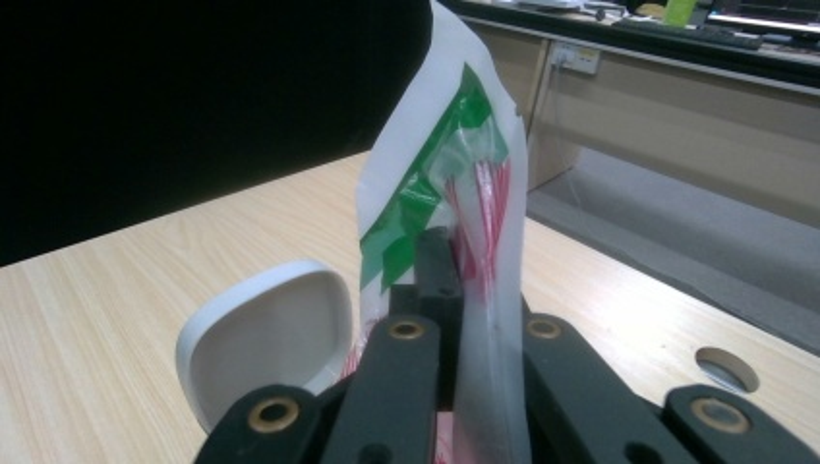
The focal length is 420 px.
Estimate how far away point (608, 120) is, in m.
1.68
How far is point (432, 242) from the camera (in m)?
0.10
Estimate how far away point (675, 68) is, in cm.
143.0
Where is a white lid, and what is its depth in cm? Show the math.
Pixel: (265, 335)
Edges: (179, 371), (348, 312)
Apparent size = sqrt((348 - 179)^2 + (371 - 312)^2) = 179 px
Physical size ≈ 7.7 cm
Depth = focal length * physical size / apparent size = 420 * 7.7 / 179 = 18.1 cm
